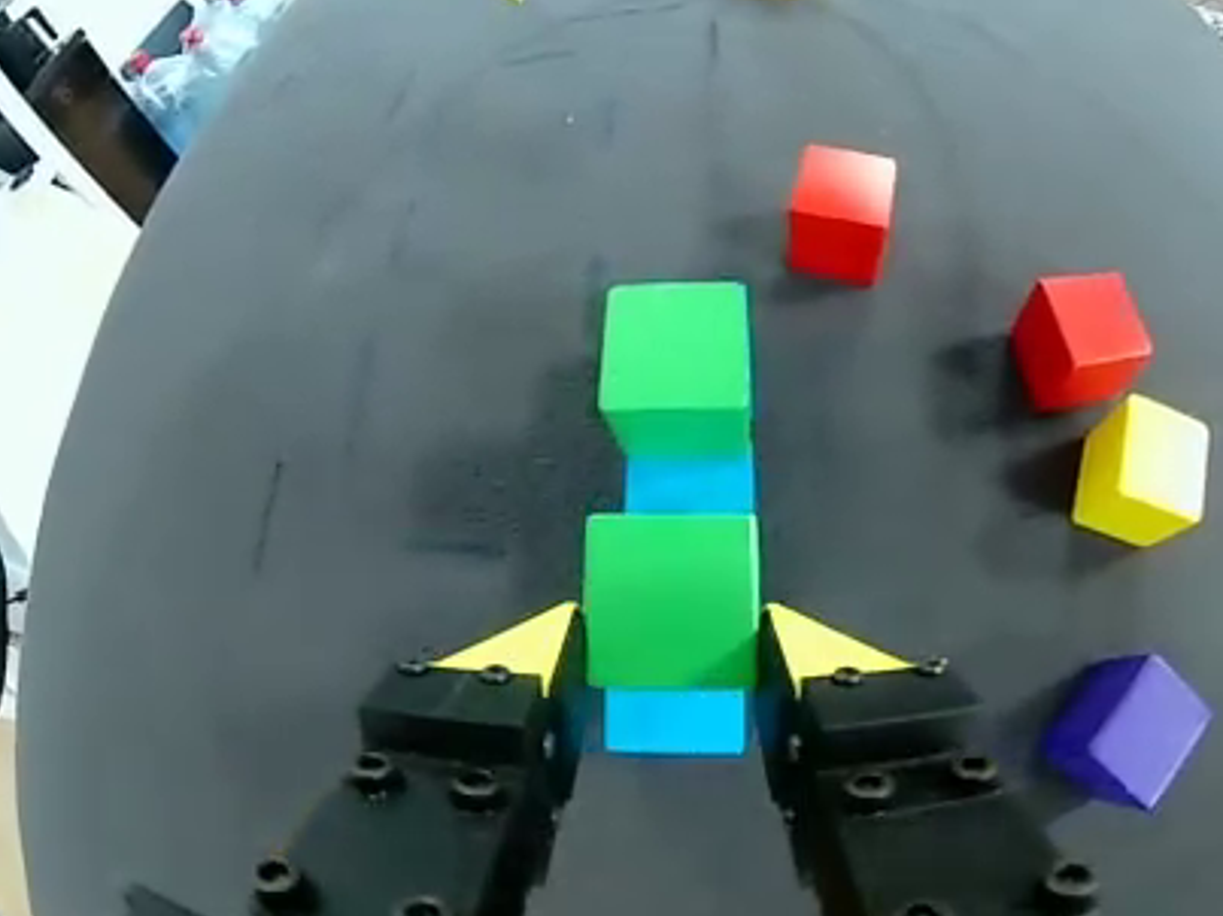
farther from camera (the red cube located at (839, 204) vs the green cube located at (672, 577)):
red cube
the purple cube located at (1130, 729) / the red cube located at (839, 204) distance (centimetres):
16.7
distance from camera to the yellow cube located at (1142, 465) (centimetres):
13.3
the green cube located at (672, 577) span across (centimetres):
2.9
